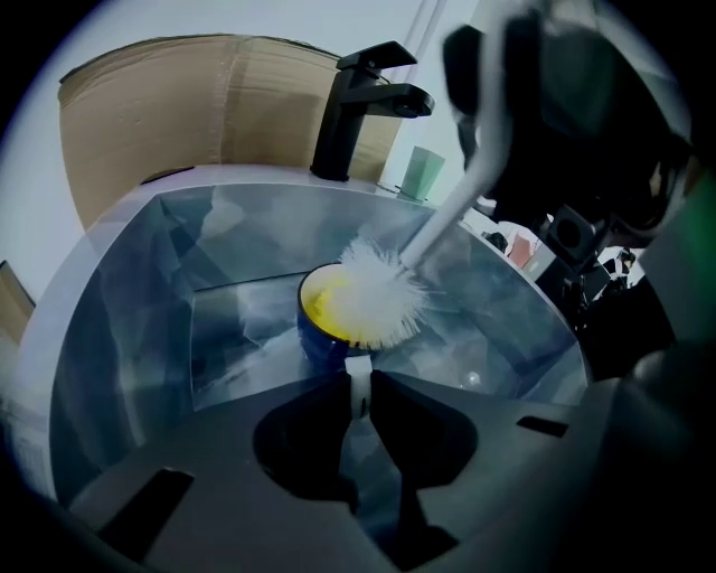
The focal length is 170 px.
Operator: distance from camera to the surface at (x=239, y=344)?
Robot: Its depth is about 15.0 cm.
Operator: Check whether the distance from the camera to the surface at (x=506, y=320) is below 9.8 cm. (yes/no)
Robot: No.
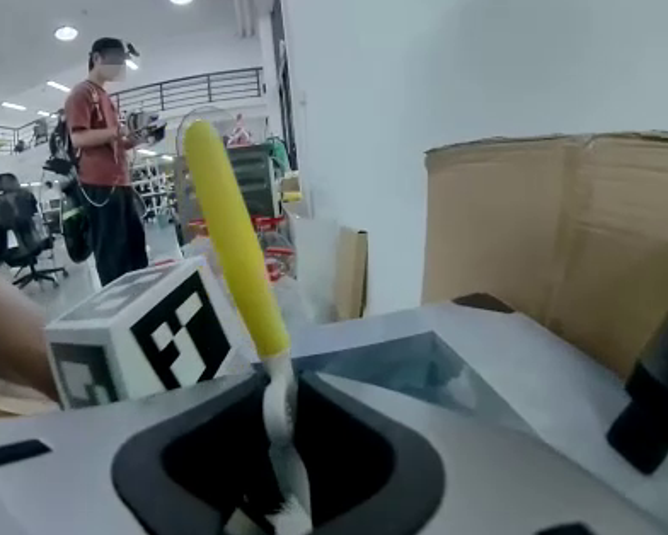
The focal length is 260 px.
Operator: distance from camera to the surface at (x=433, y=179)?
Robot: Its depth is about 46.6 cm.
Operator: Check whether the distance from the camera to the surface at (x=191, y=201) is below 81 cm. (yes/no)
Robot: No.
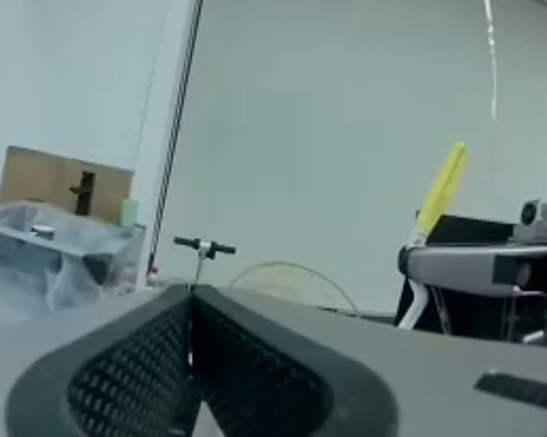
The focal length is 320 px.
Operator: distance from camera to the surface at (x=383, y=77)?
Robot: Its depth is about 155.9 cm.
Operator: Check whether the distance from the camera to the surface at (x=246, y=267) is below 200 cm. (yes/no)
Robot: Yes.
